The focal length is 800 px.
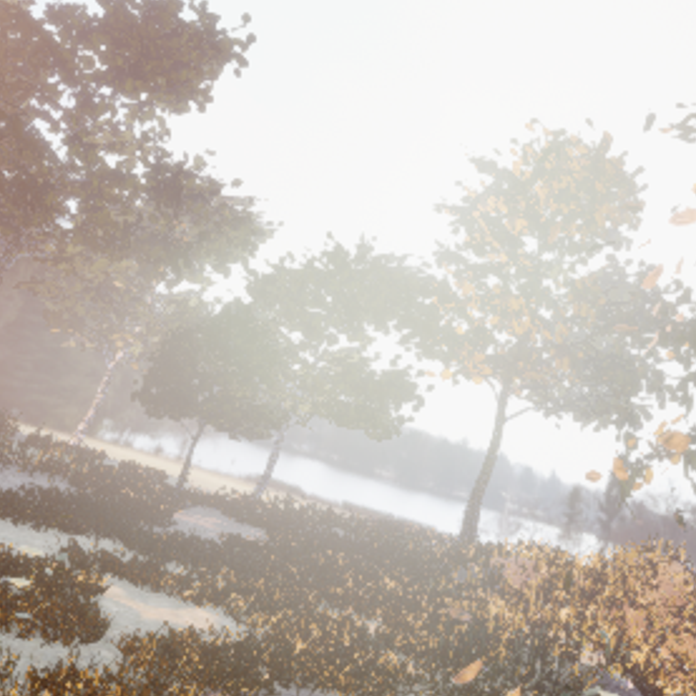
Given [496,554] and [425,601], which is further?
[496,554]

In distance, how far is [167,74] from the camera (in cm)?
4473

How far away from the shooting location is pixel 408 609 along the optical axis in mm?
29380

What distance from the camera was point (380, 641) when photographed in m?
23.4

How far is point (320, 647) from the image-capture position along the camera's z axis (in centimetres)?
2044

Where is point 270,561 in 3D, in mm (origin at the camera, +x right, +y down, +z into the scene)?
(-2397, 6855, 30717)

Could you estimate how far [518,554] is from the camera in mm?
45699

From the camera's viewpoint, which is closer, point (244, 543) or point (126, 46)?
point (244, 543)

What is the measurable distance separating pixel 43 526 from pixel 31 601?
961 cm

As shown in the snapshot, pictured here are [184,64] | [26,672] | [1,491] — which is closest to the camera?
[26,672]

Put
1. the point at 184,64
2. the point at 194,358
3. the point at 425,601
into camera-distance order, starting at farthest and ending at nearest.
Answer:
the point at 184,64 > the point at 194,358 > the point at 425,601

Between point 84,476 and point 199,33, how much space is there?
25530mm

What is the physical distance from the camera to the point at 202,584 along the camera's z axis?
23593 millimetres

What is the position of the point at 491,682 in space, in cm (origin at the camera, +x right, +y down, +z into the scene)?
(379, 796, 2219)

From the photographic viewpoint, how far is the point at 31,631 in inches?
647

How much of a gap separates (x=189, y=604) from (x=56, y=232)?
25.8m

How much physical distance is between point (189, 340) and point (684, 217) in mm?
31151

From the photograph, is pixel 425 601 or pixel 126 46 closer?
pixel 425 601

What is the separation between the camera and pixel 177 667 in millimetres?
16764

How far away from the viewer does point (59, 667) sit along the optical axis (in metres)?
15.1

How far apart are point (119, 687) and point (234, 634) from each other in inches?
251

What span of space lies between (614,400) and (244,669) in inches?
1965

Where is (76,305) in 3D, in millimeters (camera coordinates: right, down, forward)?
(-18271, -3716, 58841)
